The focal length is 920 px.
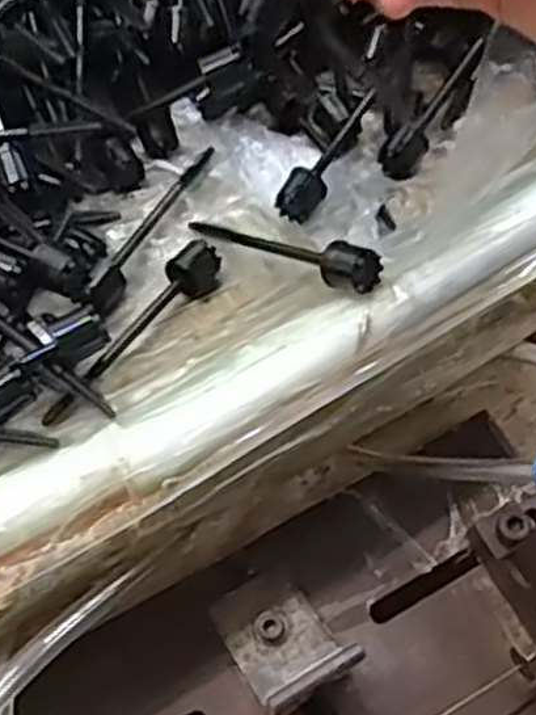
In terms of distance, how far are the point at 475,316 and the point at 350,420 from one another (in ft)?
0.183

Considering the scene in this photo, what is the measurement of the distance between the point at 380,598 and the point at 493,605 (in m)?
0.045

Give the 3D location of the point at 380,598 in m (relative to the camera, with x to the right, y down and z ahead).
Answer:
(0.044, 0.093, 0.347)

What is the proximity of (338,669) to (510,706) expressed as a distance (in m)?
0.087

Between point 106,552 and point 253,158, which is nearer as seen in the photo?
point 106,552

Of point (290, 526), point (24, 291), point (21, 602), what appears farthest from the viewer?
point (290, 526)

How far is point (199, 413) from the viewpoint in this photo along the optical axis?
0.937ft

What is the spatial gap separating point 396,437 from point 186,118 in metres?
0.154

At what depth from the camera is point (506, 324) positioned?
31.9 centimetres

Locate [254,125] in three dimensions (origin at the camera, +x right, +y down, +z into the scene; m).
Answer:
(-0.004, -0.088, 0.379)

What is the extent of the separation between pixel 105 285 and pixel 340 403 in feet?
0.318

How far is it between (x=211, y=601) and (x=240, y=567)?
17 millimetres

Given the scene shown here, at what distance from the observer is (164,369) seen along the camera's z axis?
1.029ft

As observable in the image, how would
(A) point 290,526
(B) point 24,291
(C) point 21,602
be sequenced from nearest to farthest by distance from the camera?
(C) point 21,602, (B) point 24,291, (A) point 290,526

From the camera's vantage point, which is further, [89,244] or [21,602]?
[89,244]

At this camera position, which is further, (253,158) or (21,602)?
(253,158)

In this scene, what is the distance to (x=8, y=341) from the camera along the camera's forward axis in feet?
1.032

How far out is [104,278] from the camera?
33.6cm

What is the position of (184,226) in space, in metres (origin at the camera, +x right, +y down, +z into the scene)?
(-0.031, -0.047, 0.363)

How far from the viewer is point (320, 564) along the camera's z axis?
0.351m

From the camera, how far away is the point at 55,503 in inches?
10.64

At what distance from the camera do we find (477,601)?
34.7 centimetres

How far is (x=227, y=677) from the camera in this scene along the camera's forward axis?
0.334 metres
